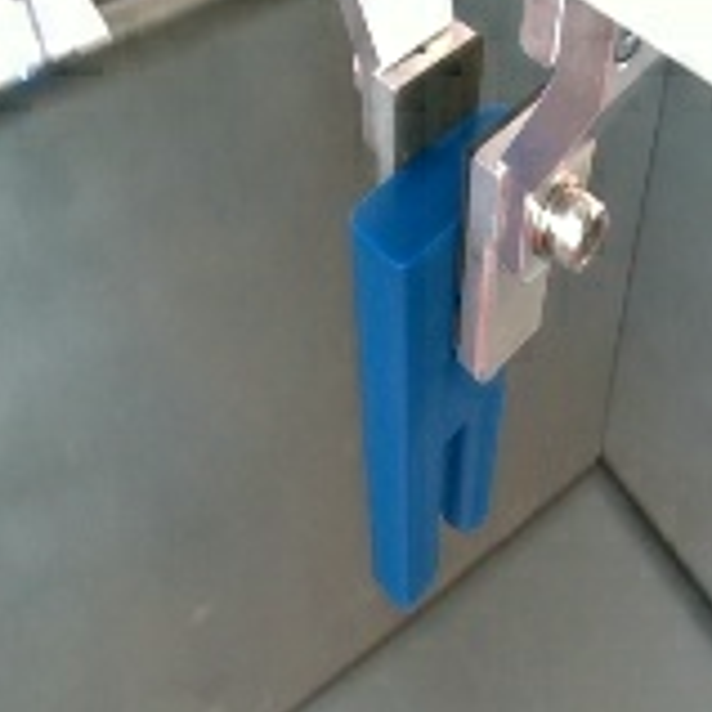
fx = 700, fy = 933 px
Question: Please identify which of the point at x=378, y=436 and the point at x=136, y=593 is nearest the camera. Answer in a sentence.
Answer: It looks like the point at x=378, y=436 is nearer.

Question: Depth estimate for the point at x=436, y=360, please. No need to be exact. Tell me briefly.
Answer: Somewhere near 0.15m.

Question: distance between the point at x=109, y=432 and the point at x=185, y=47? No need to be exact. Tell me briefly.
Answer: Looks like 0.12m.

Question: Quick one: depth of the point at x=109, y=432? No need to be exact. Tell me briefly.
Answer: Estimated at 0.28m.

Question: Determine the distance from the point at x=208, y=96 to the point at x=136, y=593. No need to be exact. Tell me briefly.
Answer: Around 0.15m.

